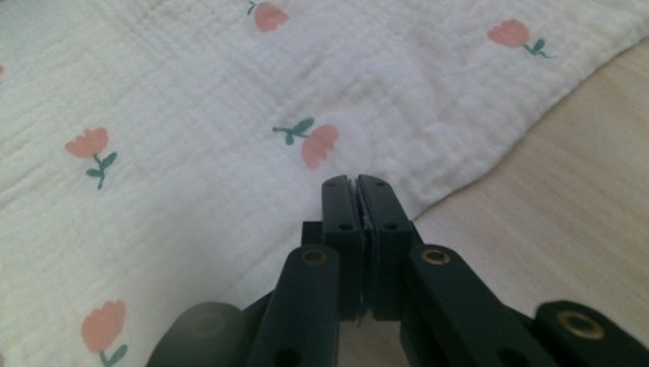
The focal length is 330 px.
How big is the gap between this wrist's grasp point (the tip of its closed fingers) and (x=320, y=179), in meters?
0.01

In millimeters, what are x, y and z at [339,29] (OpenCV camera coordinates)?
(7, -68, 148)

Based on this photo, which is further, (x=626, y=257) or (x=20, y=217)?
(x=20, y=217)

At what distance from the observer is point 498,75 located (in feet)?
0.42

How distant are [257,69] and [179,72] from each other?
0.122 feet

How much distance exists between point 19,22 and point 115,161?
128mm

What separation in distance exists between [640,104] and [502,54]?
4.9 centimetres

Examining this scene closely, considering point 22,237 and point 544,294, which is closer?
point 544,294

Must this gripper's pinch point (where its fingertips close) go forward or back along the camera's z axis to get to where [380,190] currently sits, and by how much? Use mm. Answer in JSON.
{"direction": "back", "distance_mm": 23}

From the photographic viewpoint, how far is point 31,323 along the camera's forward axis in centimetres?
11.5

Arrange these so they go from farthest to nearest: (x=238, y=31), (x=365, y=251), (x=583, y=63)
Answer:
(x=238, y=31) > (x=583, y=63) > (x=365, y=251)

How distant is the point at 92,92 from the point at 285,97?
9.4 centimetres

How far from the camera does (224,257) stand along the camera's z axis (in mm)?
114

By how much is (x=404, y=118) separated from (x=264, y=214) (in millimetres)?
63

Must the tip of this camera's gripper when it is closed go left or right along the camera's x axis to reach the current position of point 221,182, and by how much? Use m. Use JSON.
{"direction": "left", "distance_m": 0.047}

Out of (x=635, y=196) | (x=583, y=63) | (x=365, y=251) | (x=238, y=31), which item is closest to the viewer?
(x=365, y=251)

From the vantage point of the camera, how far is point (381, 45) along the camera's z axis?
0.462ft

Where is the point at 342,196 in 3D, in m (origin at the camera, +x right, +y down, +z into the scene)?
(0.005, 0.004, 0.089)

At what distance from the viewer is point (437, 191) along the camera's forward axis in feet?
0.37

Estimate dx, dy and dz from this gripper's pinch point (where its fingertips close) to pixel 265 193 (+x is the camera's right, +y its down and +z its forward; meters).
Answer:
(-0.030, -0.003, 0.009)

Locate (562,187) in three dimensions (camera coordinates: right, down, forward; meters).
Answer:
(0.078, 0.001, 0.108)

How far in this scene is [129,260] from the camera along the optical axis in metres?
0.12

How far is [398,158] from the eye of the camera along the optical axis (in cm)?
11.9

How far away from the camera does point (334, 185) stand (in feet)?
0.31

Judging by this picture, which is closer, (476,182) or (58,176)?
(476,182)

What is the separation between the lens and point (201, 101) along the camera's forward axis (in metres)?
0.14

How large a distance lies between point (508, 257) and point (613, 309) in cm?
2.9
